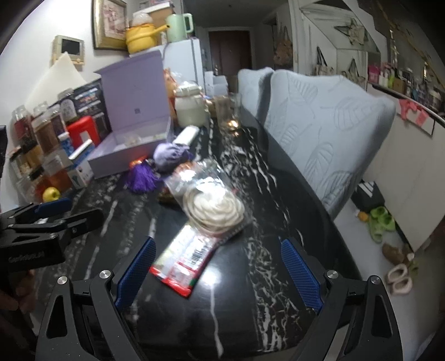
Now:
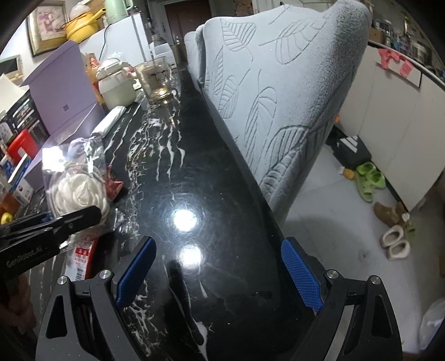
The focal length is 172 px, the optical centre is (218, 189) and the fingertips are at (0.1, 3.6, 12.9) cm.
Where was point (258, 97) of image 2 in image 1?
[318, 148]
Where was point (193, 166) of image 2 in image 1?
[284, 188]
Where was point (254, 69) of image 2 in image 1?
[315, 125]
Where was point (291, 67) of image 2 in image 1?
[346, 134]
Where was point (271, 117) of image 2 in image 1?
[327, 163]
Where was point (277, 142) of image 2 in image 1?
[331, 180]
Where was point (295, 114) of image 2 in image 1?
[345, 164]
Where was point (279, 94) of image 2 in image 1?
[335, 150]
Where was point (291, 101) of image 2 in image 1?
[344, 156]
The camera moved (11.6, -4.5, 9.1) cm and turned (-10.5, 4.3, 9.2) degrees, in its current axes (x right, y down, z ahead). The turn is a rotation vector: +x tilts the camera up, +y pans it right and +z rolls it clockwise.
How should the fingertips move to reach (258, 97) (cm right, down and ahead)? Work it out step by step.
Same point in image 1: (318, 148)
Lens distortion: too large to triangulate
Depth ≈ 23.0 cm
Right of the camera ≈ 6.1 cm
Down from the camera ≈ -14.0 cm
From the fingertips = (right, down, depth) − fingertips = (6.1, -14.0, 23.0) − (0.1, 3.6, 12.9) = (6.0, -17.6, 10.1) cm
Between the fingers? no
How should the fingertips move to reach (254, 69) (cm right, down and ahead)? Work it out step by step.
Same point in image 1: (315, 125)
Lens distortion: too large to triangulate
Depth ≈ 23.2 cm
Right of the camera ≈ 6.0 cm
Down from the camera ≈ -20.2 cm
From the fingertips = (right, down, depth) − fingertips = (6.0, -20.2, 23.2) − (0.1, 3.6, 12.9) = (5.9, -23.8, 10.3) cm
Between the fingers? no
